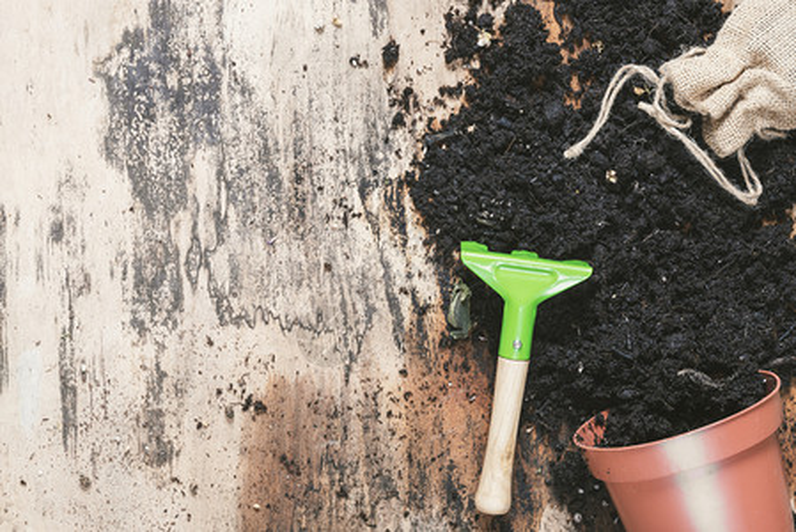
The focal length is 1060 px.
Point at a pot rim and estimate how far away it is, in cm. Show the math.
Location: (679, 435)
Opposite edges: (578, 447), (779, 392)
Apparent span = sqrt((779 - 578)^2 + (447 - 392)^2) = 208 px
Physical span ≈ 14.3 cm
Distance from the camera = focal length * physical span / apparent span = 1060 * 14.3 / 208 = 72.9 cm
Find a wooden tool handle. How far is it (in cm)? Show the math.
Location: (502, 438)
Opposite edges: (491, 515), (513, 360)
Apparent span = sqrt((513 - 491)^2 + (515 - 360)^2) = 157 px
Physical span ≈ 11.0 cm
Distance from the camera = focal length * physical span / apparent span = 1060 * 11.0 / 157 = 74.3 cm
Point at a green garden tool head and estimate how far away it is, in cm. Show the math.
Location: (522, 288)
Opposite edges: (507, 254), (529, 357)
Apparent span = sqrt((529 - 507)^2 + (357 - 254)^2) = 105 px
Physical span ≈ 7.3 cm
Distance from the camera = focal length * physical span / apparent span = 1060 * 7.3 / 105 = 73.7 cm
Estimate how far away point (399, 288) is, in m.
0.791
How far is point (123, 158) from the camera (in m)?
0.793
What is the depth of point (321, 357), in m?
0.791
